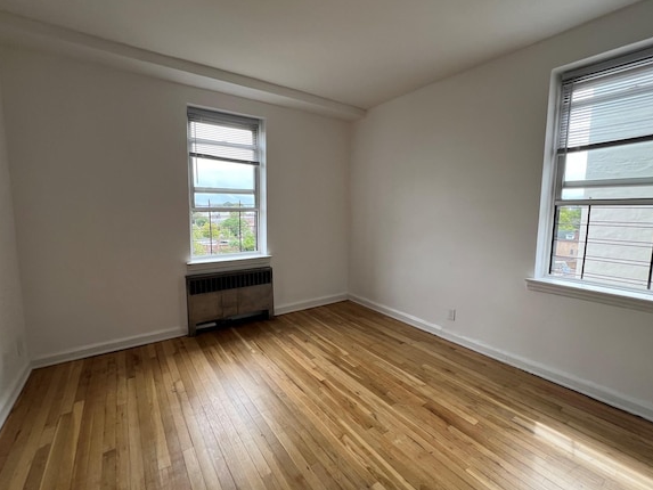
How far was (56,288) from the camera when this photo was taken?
8.43ft

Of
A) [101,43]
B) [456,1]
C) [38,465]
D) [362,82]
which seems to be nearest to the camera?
[38,465]

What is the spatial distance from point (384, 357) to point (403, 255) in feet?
4.24

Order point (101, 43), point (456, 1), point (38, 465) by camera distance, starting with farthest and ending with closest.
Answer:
1. point (101, 43)
2. point (456, 1)
3. point (38, 465)

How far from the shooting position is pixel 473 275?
2.92 m

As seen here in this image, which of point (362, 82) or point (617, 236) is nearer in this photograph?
point (617, 236)

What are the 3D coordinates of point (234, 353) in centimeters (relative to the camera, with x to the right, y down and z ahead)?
(-89, 104, 285)

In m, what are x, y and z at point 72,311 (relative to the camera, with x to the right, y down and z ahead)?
(-2.28, 0.59, 2.65)

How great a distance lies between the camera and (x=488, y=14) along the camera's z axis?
2022 millimetres

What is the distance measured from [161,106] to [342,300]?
327 cm

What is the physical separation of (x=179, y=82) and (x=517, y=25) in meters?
2.96

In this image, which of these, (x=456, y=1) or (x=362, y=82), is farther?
(x=362, y=82)

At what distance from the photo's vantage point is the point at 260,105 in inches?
137

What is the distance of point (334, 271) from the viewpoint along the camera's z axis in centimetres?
439

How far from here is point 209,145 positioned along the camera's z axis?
10.8ft

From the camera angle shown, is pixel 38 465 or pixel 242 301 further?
pixel 242 301

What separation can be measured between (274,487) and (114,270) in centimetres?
239

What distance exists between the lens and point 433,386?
234cm

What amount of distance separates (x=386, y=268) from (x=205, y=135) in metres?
2.67

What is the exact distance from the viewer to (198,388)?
7.55ft

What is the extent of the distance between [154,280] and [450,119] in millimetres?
3415

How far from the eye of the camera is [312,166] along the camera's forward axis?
3.98 meters

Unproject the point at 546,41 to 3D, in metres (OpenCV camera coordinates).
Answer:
(1.70, -1.58, 2.31)
